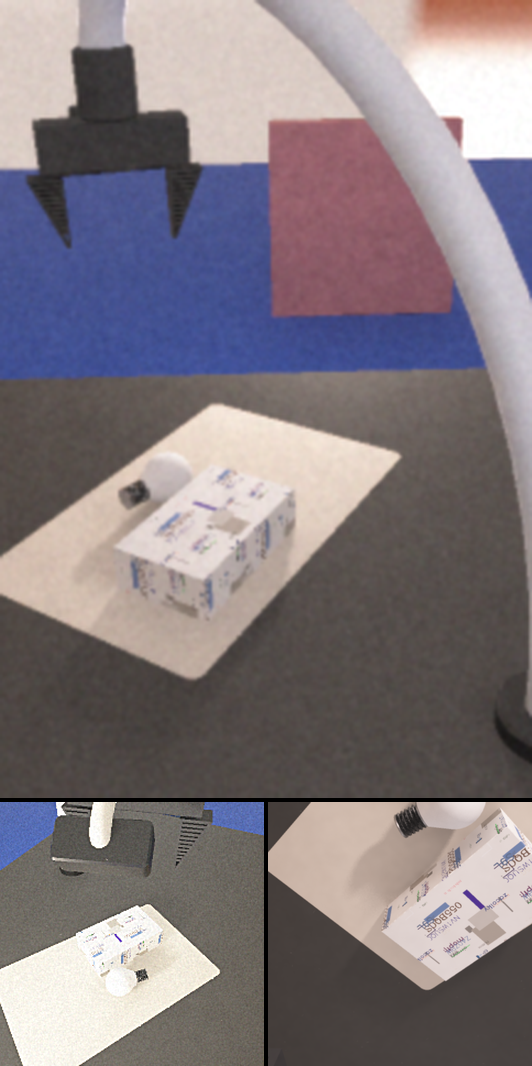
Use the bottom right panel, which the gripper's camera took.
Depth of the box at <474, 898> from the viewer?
Approx. 39.6 cm.
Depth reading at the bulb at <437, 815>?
Approx. 34.5 cm.
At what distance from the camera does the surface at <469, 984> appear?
Approx. 54.1 cm.
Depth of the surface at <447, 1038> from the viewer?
Approx. 61.7 cm.
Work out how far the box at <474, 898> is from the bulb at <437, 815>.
Approx. 9.7 cm.
